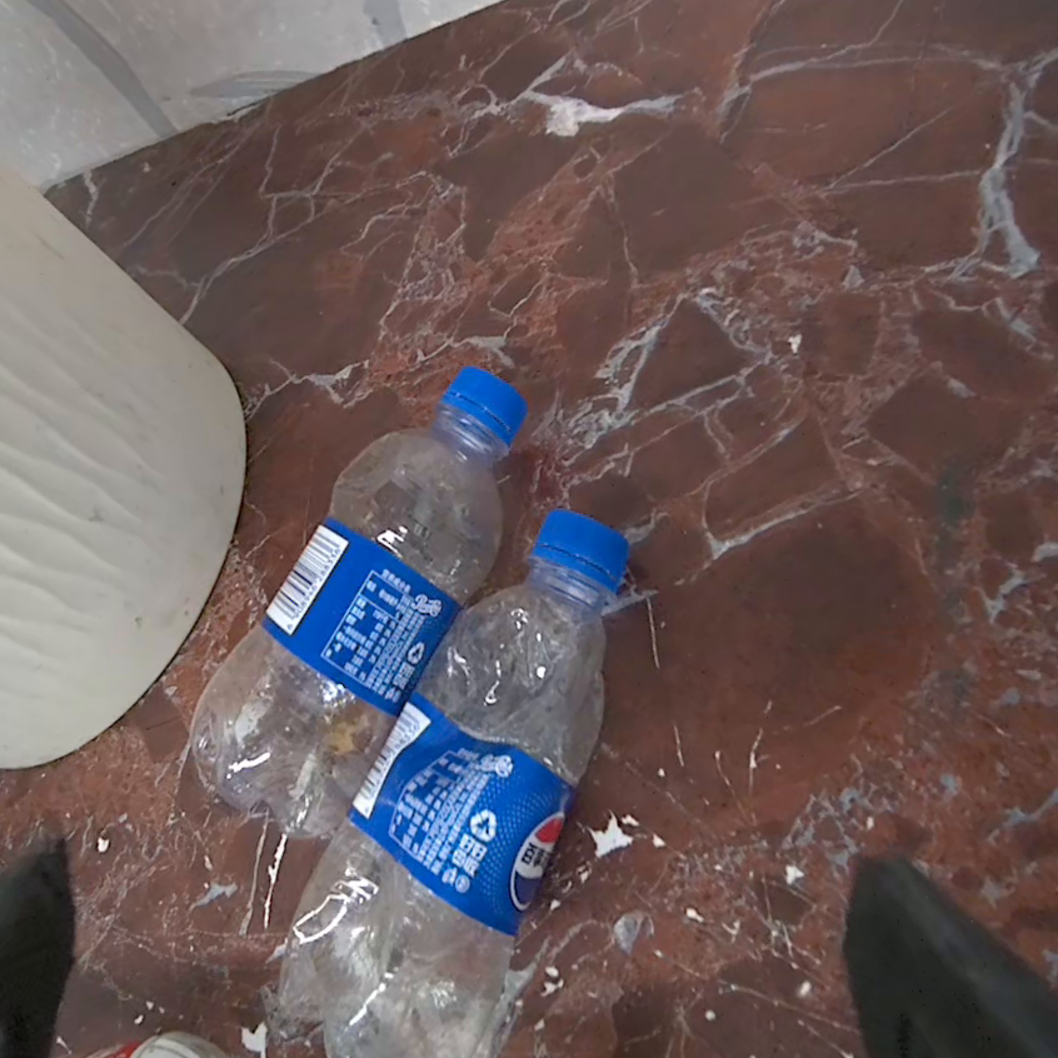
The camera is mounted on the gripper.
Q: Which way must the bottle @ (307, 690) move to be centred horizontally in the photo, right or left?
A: Right
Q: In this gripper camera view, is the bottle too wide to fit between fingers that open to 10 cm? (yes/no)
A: No
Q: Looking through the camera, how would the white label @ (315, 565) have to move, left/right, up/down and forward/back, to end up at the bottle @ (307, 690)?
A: 0 cm to the left, 3 cm down, 2 cm back
